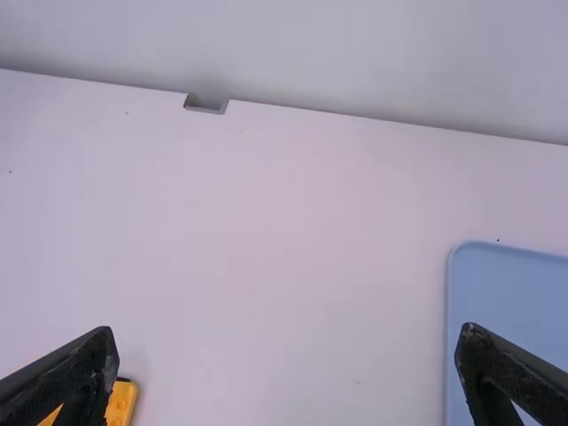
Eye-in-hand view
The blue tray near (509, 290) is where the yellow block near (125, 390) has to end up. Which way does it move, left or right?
right
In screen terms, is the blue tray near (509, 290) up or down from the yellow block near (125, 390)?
up
